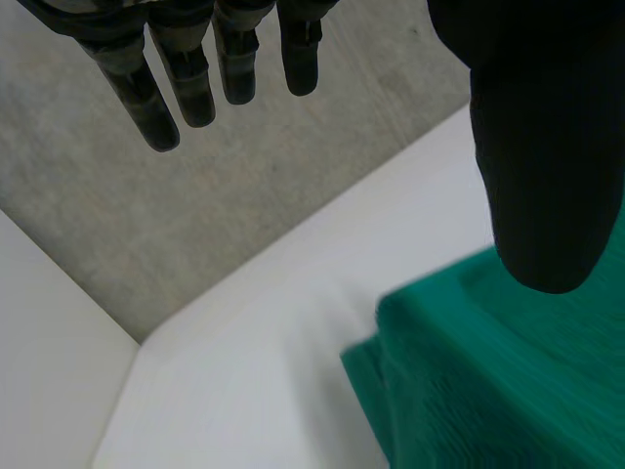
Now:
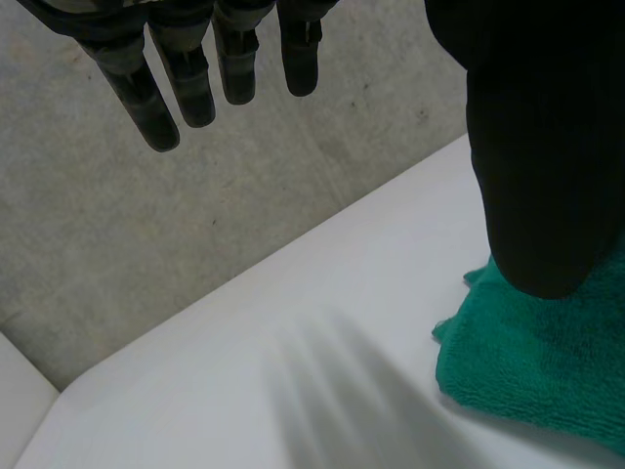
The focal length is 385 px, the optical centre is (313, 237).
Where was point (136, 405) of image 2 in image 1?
[223, 347]
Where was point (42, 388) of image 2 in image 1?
[124, 340]
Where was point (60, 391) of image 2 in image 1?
[139, 344]
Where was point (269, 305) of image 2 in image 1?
[346, 244]
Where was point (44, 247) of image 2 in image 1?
[111, 204]
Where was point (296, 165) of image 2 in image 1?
[355, 103]
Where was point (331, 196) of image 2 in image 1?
[393, 135]
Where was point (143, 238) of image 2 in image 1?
[205, 190]
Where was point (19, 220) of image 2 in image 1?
[86, 177]
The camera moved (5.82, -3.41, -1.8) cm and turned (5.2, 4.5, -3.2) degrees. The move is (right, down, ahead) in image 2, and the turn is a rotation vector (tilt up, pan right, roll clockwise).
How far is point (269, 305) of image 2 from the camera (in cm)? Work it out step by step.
In image 1: (346, 244)
Lens distortion: small
Corrected for the turn = (346, 244) rotated by (-5.2, -4.5, 3.2) degrees = (314, 280)
Parallax in x = 314 - 269 = 45 px
Pixels from centre = 314 - 313 = 1 px
Depth = (focal length · move right - pixels from centre · move ahead) / parallax = (385 · 5.82 - 1 · (-1.8)) / 45 = (2240.7 - (-1.8)) / 45 = 2242.5 / 45 = 49.8 cm
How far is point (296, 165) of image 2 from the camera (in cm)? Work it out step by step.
In image 1: (355, 103)
Lens distortion: small
Corrected for the turn = (355, 103) rotated by (-5.2, -4.5, 3.2) degrees = (330, 143)
Parallax in x = 330 - 296 = 34 px
Pixels from centre = 330 - 313 = 17 px
Depth = (focal length · move right - pixels from centre · move ahead) / parallax = (385 · 5.82 - 17 · (-1.8)) / 34 = (2240.7 - (-30.6)) / 34 = 2271.3 / 34 = 66.8 cm
